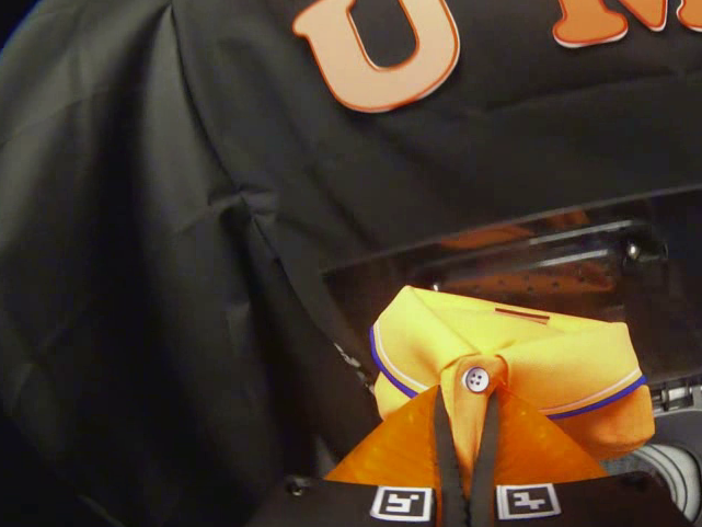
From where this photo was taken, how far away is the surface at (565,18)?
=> 31.4 centimetres.
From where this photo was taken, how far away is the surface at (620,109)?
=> 35.4 centimetres.
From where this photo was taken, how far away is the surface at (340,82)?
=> 56.7 centimetres.
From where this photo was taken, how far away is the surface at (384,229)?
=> 71.4 centimetres.
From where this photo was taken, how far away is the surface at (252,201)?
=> 76.8 centimetres.
